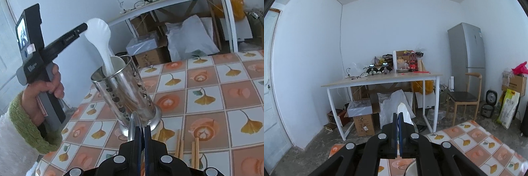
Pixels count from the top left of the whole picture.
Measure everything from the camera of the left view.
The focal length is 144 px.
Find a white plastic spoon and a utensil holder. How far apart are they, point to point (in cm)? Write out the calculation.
White plastic spoon: pixel (100, 35), depth ≈ 28.6 cm
Utensil holder: pixel (126, 92), depth ≈ 27.5 cm
Gap across the image ≈ 14.0 cm
Depth gap = 28.6 - 27.5 = 1.1 cm
Distance = sqrt(gap across the image^2 + depth gap^2) = sqrt(14.0^2 + 1.1^2) = 14.0 cm
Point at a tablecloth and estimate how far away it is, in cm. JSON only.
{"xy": [245, 105], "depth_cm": 26.7}
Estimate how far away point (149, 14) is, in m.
1.857
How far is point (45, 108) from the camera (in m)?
0.199
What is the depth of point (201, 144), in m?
0.250
